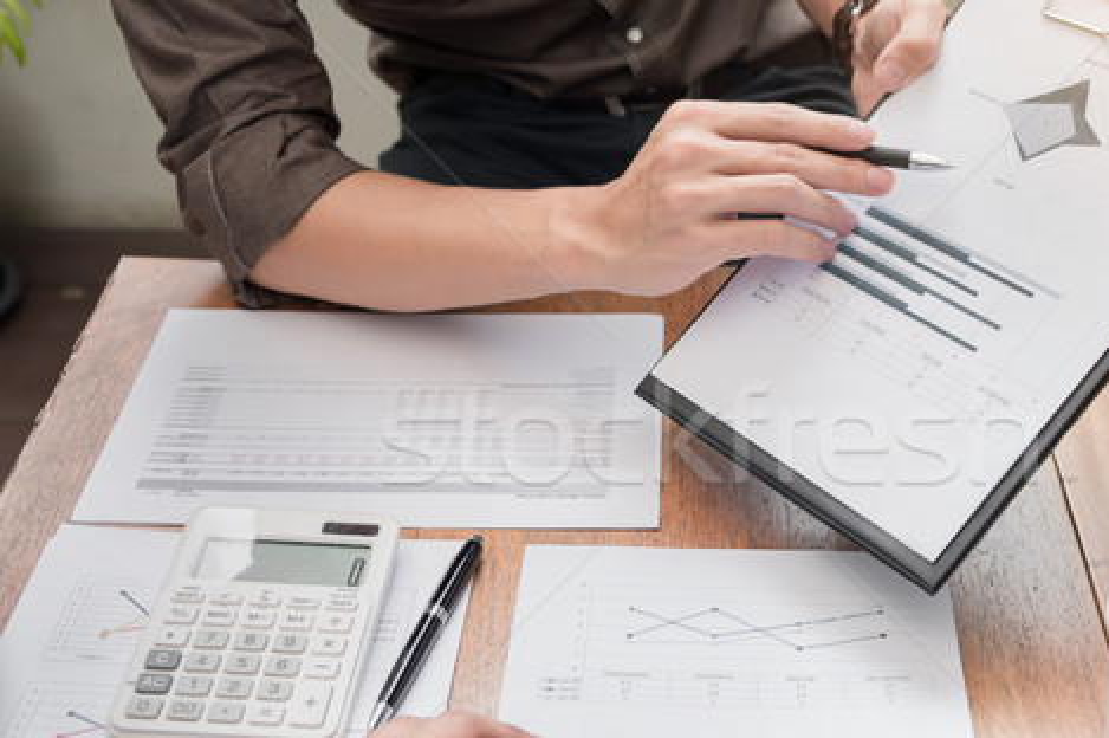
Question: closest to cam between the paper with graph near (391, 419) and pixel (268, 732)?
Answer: pixel (268, 732)

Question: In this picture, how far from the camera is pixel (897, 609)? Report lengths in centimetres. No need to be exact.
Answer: around 101 centimetres

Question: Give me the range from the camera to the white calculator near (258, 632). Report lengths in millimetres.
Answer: around 975 millimetres

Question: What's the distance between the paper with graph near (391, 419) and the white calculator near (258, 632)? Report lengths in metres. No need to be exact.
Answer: around 0.18 metres

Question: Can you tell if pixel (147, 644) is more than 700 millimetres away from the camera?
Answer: yes

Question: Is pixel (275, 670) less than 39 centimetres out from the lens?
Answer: no

